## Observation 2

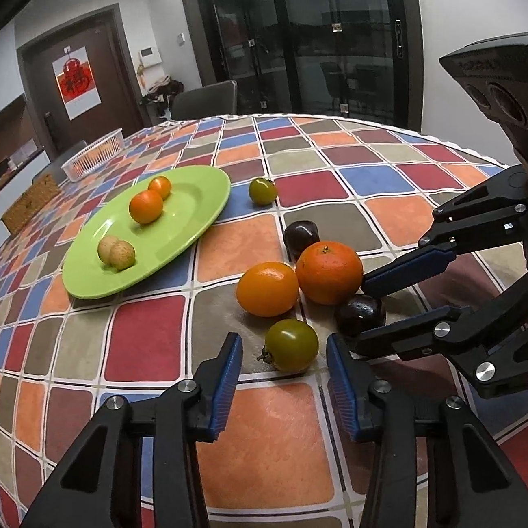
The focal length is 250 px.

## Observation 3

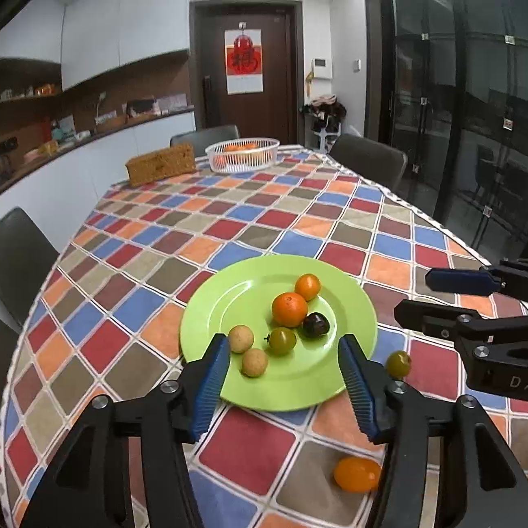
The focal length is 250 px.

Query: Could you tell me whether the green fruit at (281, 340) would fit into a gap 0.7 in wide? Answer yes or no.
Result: No
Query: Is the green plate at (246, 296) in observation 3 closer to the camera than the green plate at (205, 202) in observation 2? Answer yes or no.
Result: No
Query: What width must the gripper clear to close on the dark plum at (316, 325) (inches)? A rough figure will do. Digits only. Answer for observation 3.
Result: 1
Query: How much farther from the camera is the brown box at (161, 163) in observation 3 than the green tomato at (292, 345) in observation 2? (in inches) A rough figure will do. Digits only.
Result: 24
